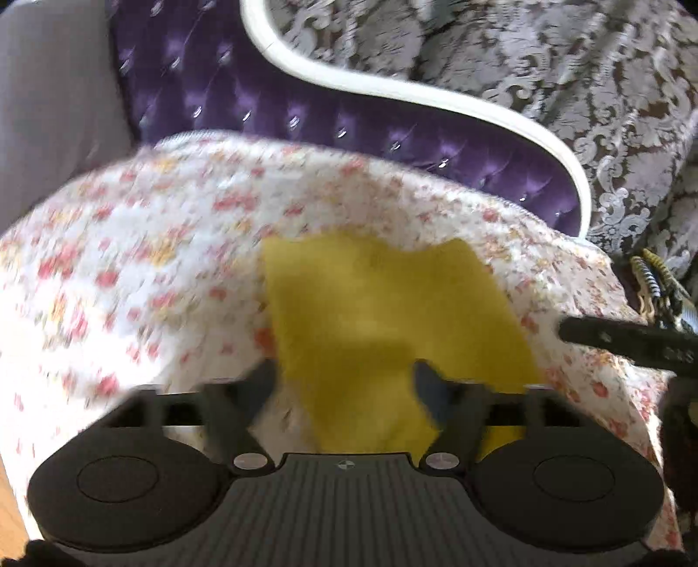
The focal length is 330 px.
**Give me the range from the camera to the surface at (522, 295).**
360 mm

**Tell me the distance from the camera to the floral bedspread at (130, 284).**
260 mm

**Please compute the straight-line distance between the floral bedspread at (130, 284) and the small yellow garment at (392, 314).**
241 mm

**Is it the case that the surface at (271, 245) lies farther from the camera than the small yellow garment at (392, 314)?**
yep

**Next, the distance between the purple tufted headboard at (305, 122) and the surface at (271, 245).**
402 mm

